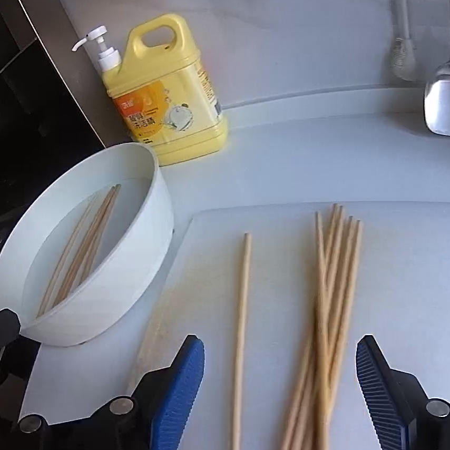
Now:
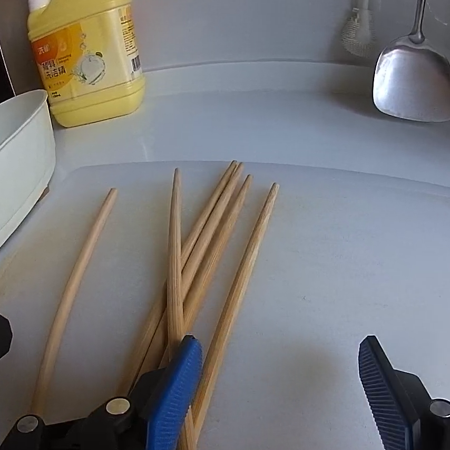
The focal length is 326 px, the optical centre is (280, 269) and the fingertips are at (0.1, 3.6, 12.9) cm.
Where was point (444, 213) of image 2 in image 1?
out of view
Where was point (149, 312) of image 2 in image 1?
[305, 336]
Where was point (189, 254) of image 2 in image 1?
[325, 286]
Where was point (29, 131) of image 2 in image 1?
[156, 188]
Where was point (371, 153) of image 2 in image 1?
[431, 177]
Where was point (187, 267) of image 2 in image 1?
[325, 297]
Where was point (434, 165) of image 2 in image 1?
out of view
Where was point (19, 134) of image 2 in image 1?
[152, 193]
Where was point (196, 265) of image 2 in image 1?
[330, 294]
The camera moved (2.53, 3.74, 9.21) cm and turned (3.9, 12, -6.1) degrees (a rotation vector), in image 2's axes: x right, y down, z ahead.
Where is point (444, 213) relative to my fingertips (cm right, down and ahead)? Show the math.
Same point in image 1: out of view, so can't triangulate
Estimated depth ≈ 19.5 cm
Right of the camera ≈ 11.0 cm
Down from the camera ≈ -3.7 cm
From the fingertips = (right, down, depth) − fingertips = (11.0, -3.7, 19.5) − (0.1, 3.6, 12.9) = (10.9, -7.3, 6.6) cm
Between the fingers? no
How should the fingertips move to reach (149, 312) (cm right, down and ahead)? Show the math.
Same point in image 1: (305, 336)
Lens distortion: too large to triangulate
Estimated depth ≈ 14.7 cm
Right of the camera ≈ -6.3 cm
Down from the camera ≈ 2.1 cm
From the fingertips = (right, down, depth) − fingertips = (-6.3, 2.1, 14.7) − (0.1, 3.6, 12.9) = (-6.4, -1.5, 1.8) cm
Between the fingers? no
